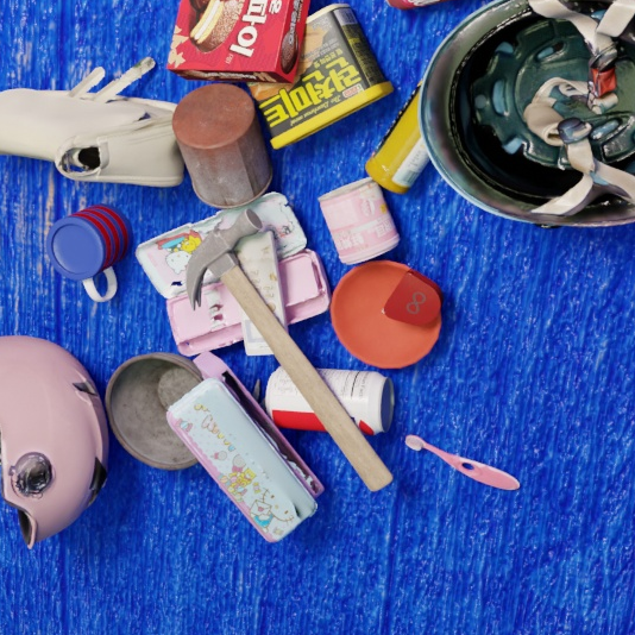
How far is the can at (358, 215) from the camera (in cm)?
115.4
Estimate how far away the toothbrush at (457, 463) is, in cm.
122.0
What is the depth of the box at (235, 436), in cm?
122.2
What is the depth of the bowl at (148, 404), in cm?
130.1
